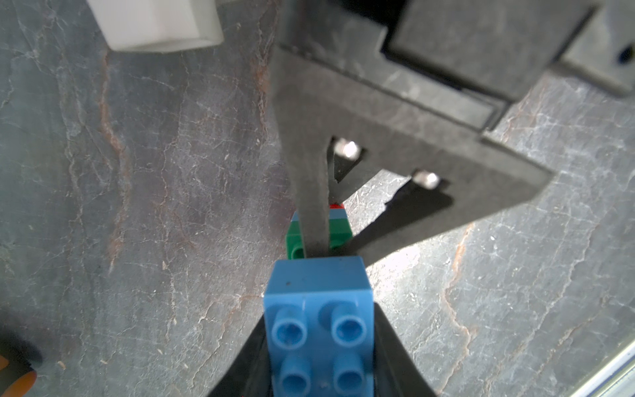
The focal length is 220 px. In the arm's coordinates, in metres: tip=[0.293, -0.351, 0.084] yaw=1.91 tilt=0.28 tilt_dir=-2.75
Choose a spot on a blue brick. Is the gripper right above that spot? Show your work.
Blue brick: at (317, 302)
Spot straight below the gripper: (320, 318)
Gap right in the picture ≈ 0.000 m
Gap up in the picture ≈ 0.023 m
Picture right, in the arm's axes = (cos(yaw), sin(yaw)) = (cos(1.91), sin(1.91)) = (-0.333, 0.943)
Picture up, in the arm's axes = (-sin(yaw), cos(yaw)) = (-0.943, -0.333)
Move = gap right × picture right + gap up × picture up = 0.000 × (-0.333, 0.943) + 0.023 × (-0.943, -0.333) = (-0.022, -0.008) m
Goal = tip + move = (0.293, -0.351) + (-0.022, -0.008) = (0.271, -0.359) m
Distance to move = √((-0.022)² + (-0.008)²) = 0.023 m
Lined up (within 0.02 m)? 0.023 ≥ 0.02, so no
